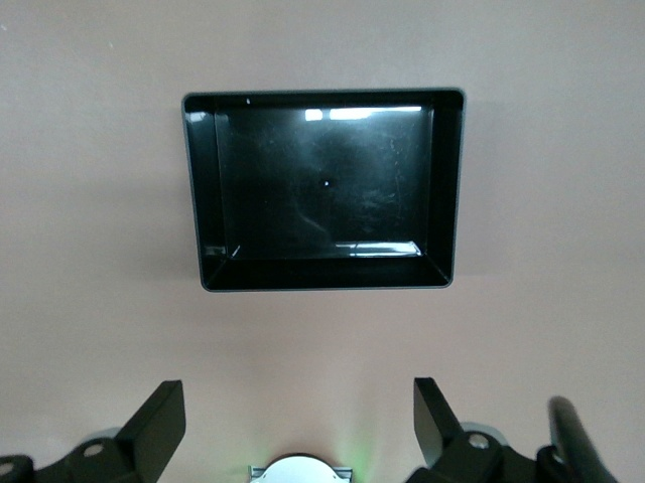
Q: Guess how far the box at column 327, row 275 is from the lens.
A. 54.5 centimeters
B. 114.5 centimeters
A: A.
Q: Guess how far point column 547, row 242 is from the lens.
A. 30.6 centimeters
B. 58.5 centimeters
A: B.
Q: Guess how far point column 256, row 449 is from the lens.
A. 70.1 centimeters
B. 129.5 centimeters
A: A.
